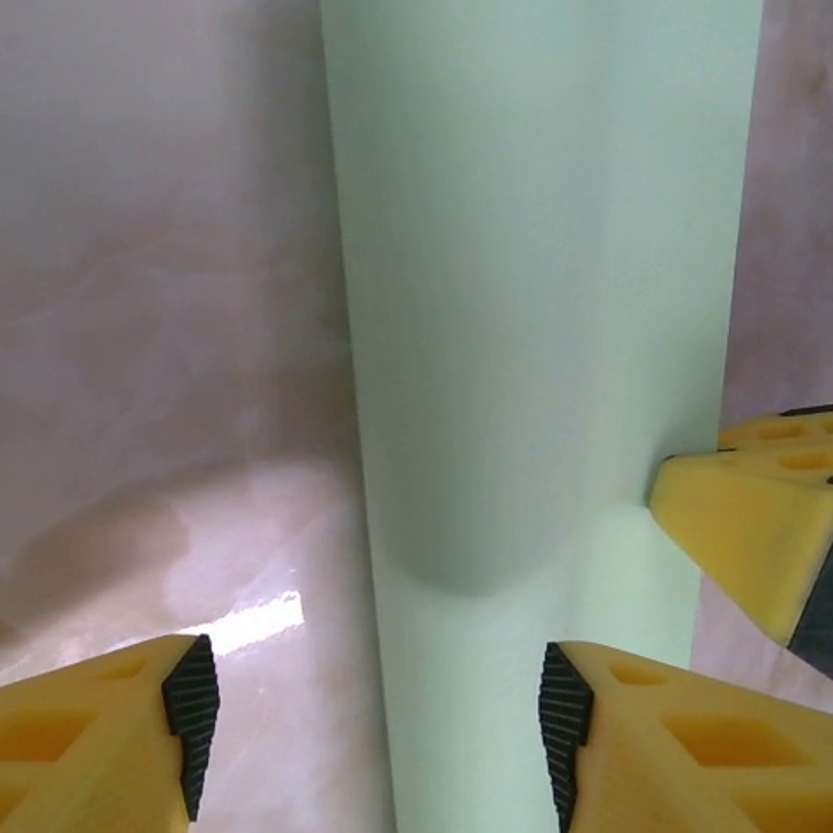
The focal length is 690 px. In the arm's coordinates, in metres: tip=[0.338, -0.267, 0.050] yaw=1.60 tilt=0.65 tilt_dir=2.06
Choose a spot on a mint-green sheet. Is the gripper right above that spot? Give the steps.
Mint-green sheet: pixel (542, 151)
Going straight down, the gripper lands at: (269, 584)
Error right in the picture ≈ 0.029 m
Error up in the picture ≈ 0.072 m
Picture right, in the arm's axes = (cos(yaw), sin(yaw)) = (cos(1.60), sin(1.60)) = (-0.029, 1.000)
Picture up, in the arm's axes = (-sin(yaw), cos(yaw)) = (-1.000, -0.029)
Move = error right * picture right + error up * picture up = 0.029 * (-0.029, 1.000) + 0.072 * (-1.000, -0.029) = (-0.073, 0.027) m
New position = tip + move = (0.338, -0.267) + (-0.073, 0.027) = (0.265, -0.240) m
Length of the move = sqrt((-0.073)^2 + 0.027^2) = 0.078 m
Lined up (within 0.02 m)? 0.078 >= 0.02, so no
